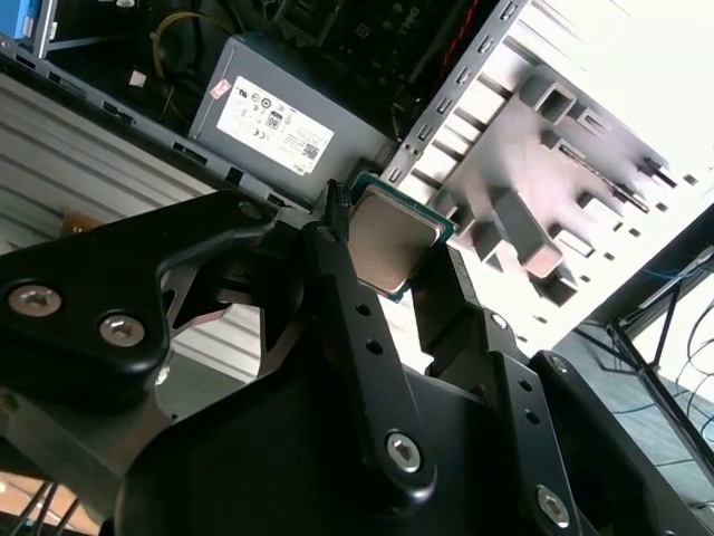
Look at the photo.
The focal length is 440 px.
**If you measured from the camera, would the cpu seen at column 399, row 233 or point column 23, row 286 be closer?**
Point column 23, row 286 is closest.

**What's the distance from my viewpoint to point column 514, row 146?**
About 47.9 cm.

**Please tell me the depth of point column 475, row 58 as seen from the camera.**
I'd say 28.4 cm.

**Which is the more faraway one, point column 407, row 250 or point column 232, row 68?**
Point column 232, row 68 is deeper.

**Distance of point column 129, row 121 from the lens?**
It's roughly 31.8 cm from the lens.

